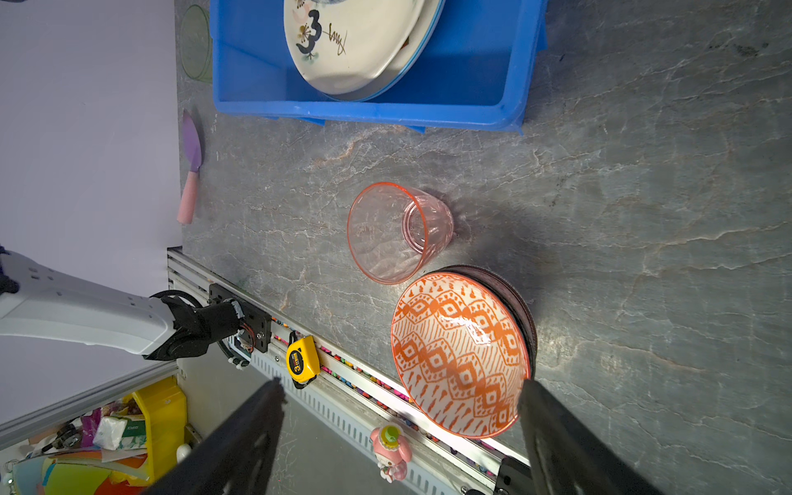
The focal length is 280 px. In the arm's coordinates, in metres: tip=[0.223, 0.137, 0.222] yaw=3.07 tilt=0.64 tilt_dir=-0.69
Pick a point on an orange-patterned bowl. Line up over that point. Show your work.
Orange-patterned bowl: at (463, 356)
Where the gripper would land: (485, 295)
Offset right in the image ≈ -0.030 m
Offset up in the image ≈ -0.073 m
Image right, in the arm's axes = (cos(yaw), sin(yaw)) = (cos(3.07), sin(3.07)) = (-0.997, 0.072)
Image up, in the arm's axes = (-sin(yaw), cos(yaw)) = (-0.072, -0.997)
Move = offset right × image right + offset up × image up = -0.030 × (-0.997, 0.072) + (-0.073) × (-0.072, -0.997) = (0.035, 0.071) m
Target = tip + move = (0.223, 0.137) + (0.035, 0.071) = (0.258, 0.208) m
Distance to move = √(0.035² + 0.071²) = 0.079 m
Already lined up (within 0.02 m)? 0.079 ≥ 0.02, so no
